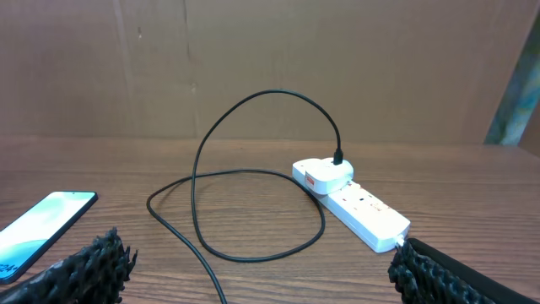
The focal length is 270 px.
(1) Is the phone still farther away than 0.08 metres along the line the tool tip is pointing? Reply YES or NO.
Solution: YES
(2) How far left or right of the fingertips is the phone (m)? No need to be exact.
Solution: left: 0.30
